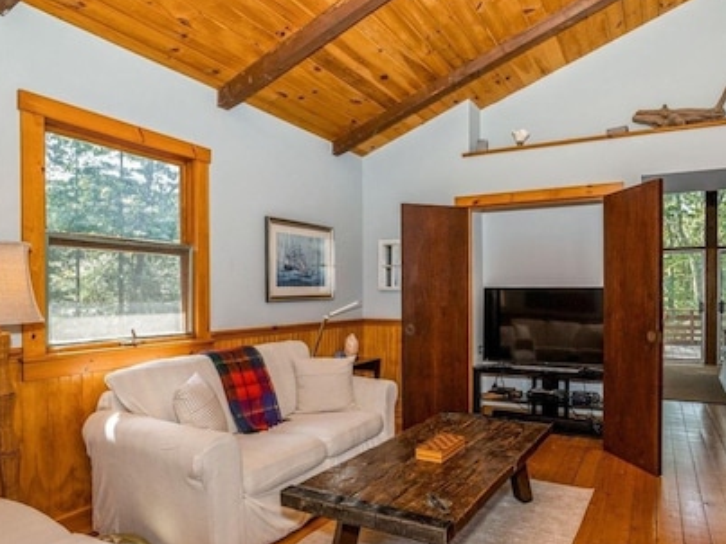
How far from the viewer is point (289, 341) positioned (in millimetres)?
3902

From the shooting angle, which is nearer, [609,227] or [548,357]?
[609,227]

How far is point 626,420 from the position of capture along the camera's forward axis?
10.9ft

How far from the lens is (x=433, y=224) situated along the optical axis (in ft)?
14.5

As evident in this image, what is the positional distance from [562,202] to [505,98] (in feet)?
4.39

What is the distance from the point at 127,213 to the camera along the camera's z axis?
3.28 m

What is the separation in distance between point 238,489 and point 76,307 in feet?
4.82

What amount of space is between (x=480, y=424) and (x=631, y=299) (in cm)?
154

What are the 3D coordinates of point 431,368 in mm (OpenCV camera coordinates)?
(641, 882, 4381)

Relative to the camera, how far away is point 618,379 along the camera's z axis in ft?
11.4

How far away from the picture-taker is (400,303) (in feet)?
15.8

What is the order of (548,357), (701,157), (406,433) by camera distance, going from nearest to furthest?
(406,433) → (701,157) → (548,357)

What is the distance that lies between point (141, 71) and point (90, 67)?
11.8 inches

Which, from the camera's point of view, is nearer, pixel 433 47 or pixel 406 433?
pixel 406 433

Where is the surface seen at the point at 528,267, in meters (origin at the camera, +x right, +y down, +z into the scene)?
(1.73, -0.04, 4.88)

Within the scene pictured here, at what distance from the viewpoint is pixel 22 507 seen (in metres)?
2.04

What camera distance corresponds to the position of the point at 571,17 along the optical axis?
3618 mm

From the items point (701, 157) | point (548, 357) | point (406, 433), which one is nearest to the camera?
point (406, 433)

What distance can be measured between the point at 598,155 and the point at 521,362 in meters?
1.99

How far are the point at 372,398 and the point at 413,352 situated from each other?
114 cm

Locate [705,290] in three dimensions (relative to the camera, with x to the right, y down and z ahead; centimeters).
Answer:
(540, 29, 694)

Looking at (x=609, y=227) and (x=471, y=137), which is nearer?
(x=609, y=227)

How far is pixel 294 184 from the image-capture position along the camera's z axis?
4.35 metres
